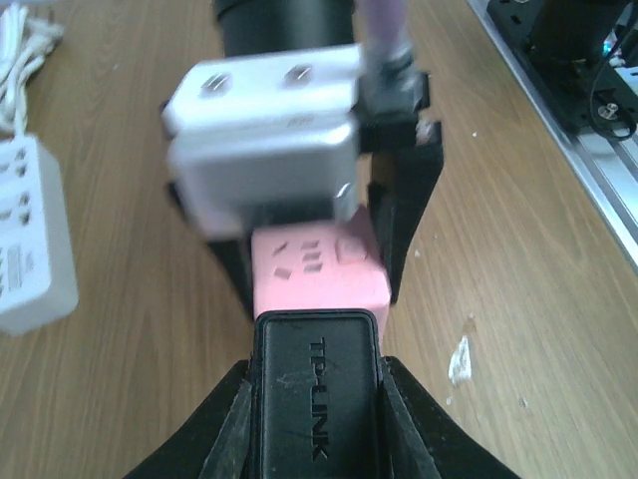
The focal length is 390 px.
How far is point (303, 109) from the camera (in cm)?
8.7
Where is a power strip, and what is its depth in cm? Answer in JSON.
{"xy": [38, 283], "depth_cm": 24.6}
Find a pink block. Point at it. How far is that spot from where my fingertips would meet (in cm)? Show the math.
Where the fingertips would meet: pixel (320, 384), depth ≈ 9.5 cm
Pink block: pixel (322, 264), depth ≈ 17.7 cm
Ahead = object depth - fingertip depth = 17.7 - 9.5 = 8.2 cm
Right of the fingertips ≈ 0.1 cm
Down from the fingertips ≈ -2.5 cm
Total distance = √(ahead² + right² + down²) = √(8.2² + 0.1² + (-2.5)²) = 8.6 cm
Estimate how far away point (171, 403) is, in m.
0.233
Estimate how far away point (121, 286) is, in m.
0.275
